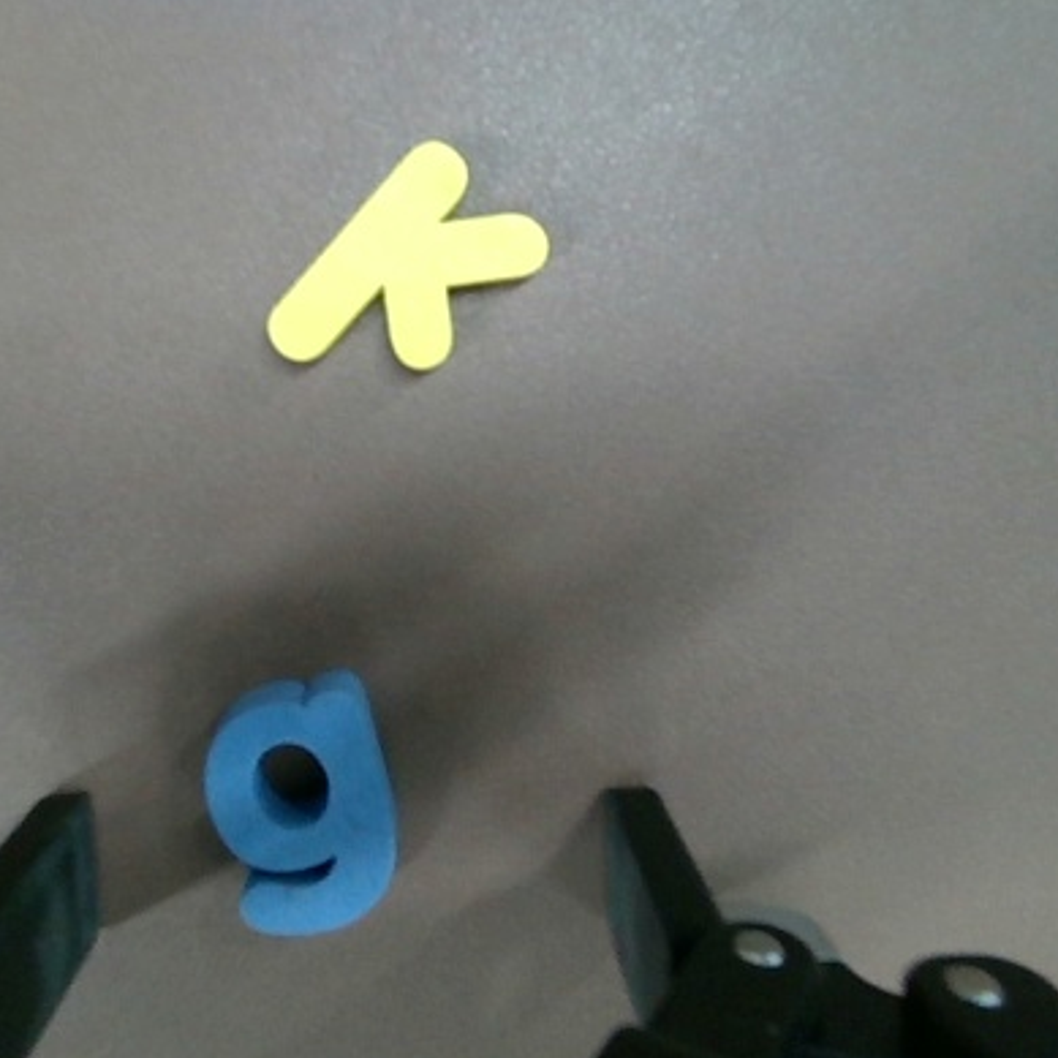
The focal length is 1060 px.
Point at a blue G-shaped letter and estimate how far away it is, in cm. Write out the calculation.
Pixel: (319, 852)
Opposite edges: (271, 683), (332, 929)
Size in the image = √((332 − 271)² + (929 − 683)²) = 253 px
Real size ≈ 3.4 cm
Depth = focal length × real size ÷ size in the image = 1060 × 3.4 ÷ 253 = 14.2 cm
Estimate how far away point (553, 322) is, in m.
0.140
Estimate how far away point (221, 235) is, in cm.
13.9
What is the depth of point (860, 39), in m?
0.136
